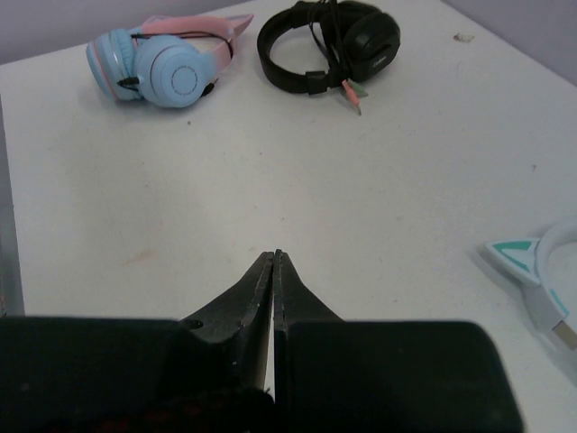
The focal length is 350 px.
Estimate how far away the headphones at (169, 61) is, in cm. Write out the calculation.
Real span ~ 16.5 cm
Edge pixels: (89, 63), (230, 60)
Span in pixels = sqrt((230 - 89)**2 + (63 - 60)**2) = 141 px
Distance = focal length * real span / span in pixels = 350 * 16.5 / 141 = 41.0 cm
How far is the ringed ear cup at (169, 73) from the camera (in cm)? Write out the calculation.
Real span ~ 7.9 cm
Edge pixels: (154, 103), (187, 43)
Span in pixels = sqrt((187 - 154)**2 + (103 - 43)**2) = 68 px
Distance = focal length * real span / span in pixels = 350 * 7.9 / 68 = 40.7 cm
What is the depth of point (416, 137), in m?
0.425
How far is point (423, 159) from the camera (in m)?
0.405
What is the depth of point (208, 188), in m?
0.382
